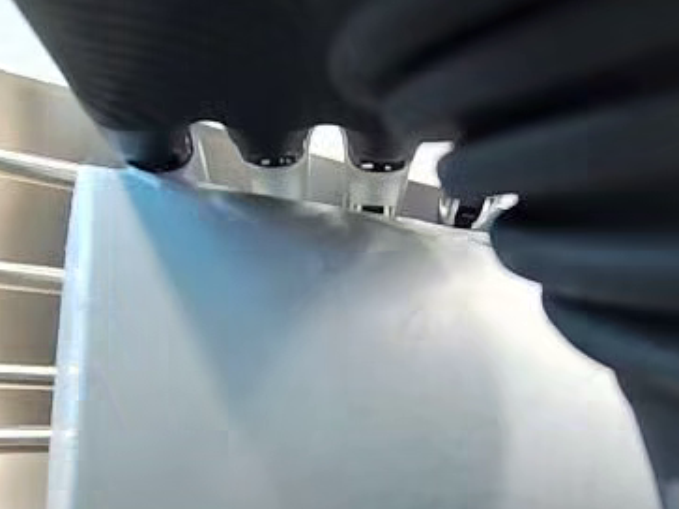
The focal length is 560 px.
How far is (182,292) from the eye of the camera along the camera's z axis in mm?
82

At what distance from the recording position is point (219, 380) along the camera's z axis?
81 millimetres

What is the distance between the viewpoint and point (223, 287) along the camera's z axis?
0.272 feet

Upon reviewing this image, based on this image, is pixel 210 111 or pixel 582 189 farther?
pixel 210 111

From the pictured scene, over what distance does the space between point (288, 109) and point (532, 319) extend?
5.2 centimetres

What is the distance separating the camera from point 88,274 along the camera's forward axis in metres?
0.084

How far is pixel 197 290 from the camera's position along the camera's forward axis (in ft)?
0.270

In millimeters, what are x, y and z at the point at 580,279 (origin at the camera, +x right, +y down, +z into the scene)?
(27, 3, 62)

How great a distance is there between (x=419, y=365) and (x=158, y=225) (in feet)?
0.151

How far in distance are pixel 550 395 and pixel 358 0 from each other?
0.220ft

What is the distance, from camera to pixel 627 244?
0.059m

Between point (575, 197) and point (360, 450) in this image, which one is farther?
point (360, 450)

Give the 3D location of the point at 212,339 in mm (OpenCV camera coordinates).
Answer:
(-18, 12, 81)

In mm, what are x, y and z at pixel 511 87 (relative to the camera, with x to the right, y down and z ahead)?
(18, -18, 61)

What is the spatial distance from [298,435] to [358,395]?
11mm

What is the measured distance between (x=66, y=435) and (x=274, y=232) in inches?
1.66

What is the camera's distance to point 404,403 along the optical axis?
0.283ft

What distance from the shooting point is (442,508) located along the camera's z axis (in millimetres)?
88

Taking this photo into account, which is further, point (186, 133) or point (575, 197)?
point (186, 133)

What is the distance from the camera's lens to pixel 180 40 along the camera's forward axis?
74mm

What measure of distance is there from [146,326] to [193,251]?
0.013 meters
